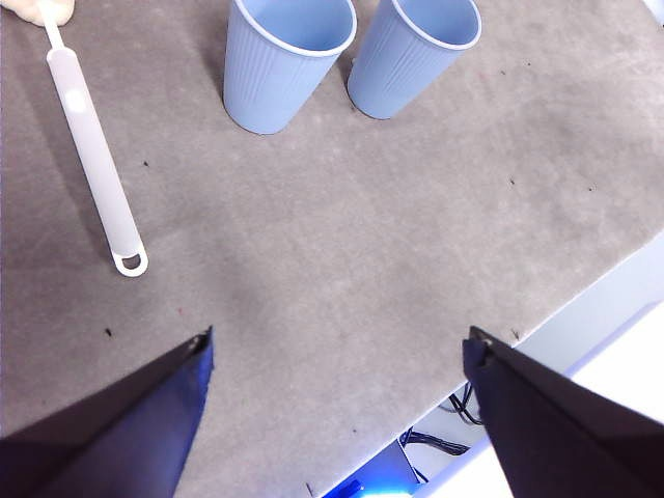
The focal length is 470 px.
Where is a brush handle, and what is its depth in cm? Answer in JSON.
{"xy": [91, 160], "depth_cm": 30.6}
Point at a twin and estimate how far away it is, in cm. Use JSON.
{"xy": [275, 67], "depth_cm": 30.4}
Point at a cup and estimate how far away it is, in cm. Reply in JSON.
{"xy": [407, 57], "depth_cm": 35.5}
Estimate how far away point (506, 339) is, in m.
0.407
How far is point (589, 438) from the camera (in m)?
0.062
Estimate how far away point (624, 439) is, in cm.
5.6
